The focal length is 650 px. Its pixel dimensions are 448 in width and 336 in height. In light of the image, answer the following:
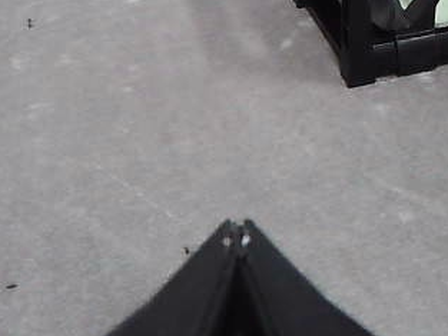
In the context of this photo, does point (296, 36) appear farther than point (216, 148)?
Yes

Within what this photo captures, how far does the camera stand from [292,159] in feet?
1.032

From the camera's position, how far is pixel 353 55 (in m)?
0.348

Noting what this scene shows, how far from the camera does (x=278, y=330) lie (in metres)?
0.089

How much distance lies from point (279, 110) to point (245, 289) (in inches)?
9.72

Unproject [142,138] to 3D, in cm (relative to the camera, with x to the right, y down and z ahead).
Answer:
(-4.3, -1.6, 34.0)

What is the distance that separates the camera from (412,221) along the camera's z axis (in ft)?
0.904

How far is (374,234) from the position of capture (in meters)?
0.273

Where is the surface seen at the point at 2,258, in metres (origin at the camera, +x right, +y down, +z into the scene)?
(-0.095, 0.038, 0.286)

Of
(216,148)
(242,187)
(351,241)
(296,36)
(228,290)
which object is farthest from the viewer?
(296,36)

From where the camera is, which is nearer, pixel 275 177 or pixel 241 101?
pixel 275 177

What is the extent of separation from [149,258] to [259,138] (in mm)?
90

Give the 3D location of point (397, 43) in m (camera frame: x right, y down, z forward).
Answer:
(0.095, -0.068, 0.351)

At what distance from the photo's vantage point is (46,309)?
0.861ft

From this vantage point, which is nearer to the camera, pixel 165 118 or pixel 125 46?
pixel 165 118

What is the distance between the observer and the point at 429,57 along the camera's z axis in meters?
0.358

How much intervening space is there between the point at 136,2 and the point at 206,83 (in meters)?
0.130

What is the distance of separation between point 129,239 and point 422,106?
0.165 metres

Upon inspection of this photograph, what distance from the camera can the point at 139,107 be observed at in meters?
0.363

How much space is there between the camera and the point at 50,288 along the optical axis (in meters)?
0.270

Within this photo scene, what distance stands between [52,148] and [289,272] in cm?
25.6

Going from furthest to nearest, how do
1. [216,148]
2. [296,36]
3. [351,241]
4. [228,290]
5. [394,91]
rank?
[296,36], [394,91], [216,148], [351,241], [228,290]

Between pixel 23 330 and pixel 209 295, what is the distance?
17.9 centimetres
